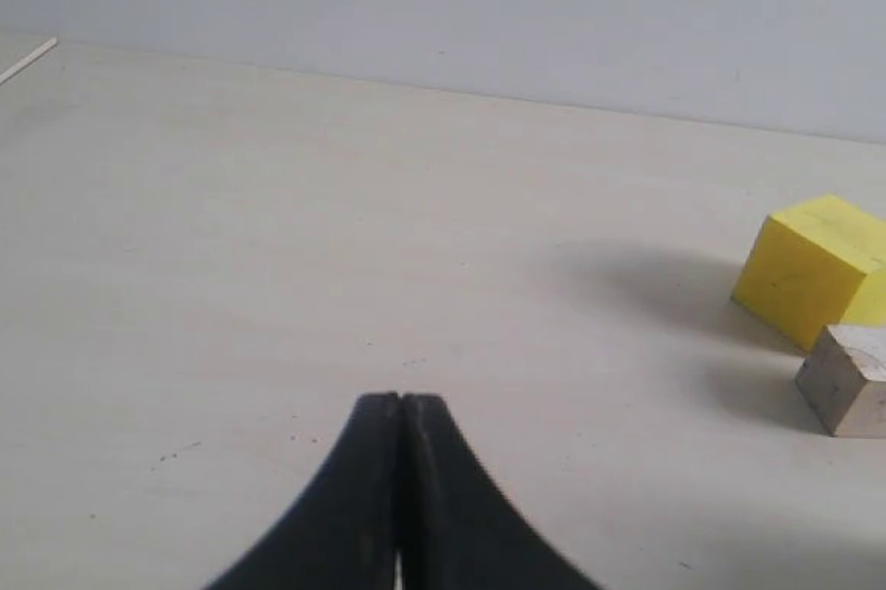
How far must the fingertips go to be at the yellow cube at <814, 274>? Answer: Approximately 35.4 centimetres.
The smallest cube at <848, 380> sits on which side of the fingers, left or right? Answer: Pretty sure it's right.
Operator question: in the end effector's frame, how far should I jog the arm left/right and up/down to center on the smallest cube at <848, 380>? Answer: It's 20.9 centimetres to the right and 10.9 centimetres down in the gripper's frame.
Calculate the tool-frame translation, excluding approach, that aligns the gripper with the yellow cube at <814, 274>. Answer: Aligning the claw with the yellow cube at <814, 274> in gripper coordinates takes 21.8 centimetres to the right and 8.0 centimetres down.
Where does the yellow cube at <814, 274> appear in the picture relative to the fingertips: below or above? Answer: The yellow cube at <814, 274> appears above the fingertips in the picture.
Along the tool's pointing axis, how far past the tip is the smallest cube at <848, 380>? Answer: 20.8 centimetres more.
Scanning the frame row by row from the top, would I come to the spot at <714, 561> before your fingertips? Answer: No.
